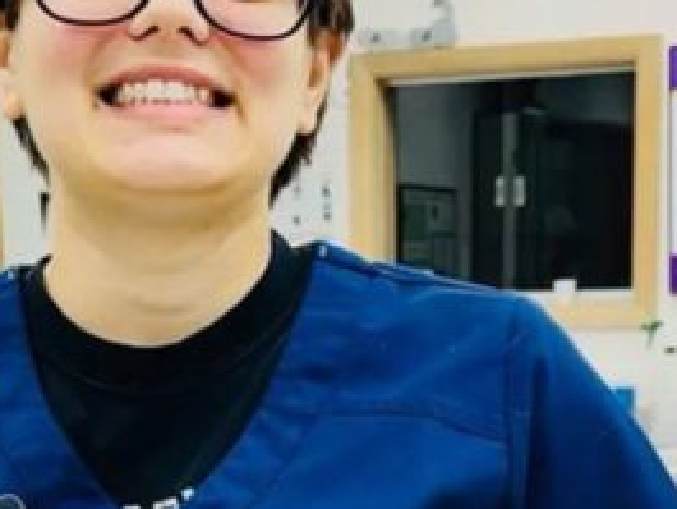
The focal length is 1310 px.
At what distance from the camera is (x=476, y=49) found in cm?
357

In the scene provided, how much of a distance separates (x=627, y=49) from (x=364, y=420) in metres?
2.74

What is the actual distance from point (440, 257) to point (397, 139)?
0.38m

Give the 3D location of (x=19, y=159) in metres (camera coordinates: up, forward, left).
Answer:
(0.24, 3.23, 0.80)

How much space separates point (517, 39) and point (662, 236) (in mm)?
636

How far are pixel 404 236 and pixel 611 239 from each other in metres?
0.58

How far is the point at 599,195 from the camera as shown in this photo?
372 centimetres

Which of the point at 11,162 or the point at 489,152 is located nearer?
the point at 11,162

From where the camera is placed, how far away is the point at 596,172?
372cm

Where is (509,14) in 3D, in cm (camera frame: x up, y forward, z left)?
(63, 354, -45)

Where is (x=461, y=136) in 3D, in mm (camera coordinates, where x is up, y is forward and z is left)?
(346, 3939, -358)

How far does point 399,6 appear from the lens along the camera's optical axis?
365 centimetres

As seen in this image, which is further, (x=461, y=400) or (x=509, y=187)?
(x=509, y=187)

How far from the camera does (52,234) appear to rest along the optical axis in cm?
92

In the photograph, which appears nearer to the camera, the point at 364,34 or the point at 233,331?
the point at 233,331

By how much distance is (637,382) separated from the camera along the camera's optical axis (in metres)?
3.46

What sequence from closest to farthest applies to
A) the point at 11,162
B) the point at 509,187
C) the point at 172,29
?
the point at 172,29, the point at 11,162, the point at 509,187

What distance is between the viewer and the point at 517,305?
925mm

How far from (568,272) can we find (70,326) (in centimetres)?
295

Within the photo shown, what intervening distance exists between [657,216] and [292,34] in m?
2.71

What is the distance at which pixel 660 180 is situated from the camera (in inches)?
135

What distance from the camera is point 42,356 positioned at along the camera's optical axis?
2.97 ft

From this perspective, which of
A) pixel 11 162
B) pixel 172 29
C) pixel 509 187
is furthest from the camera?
pixel 509 187
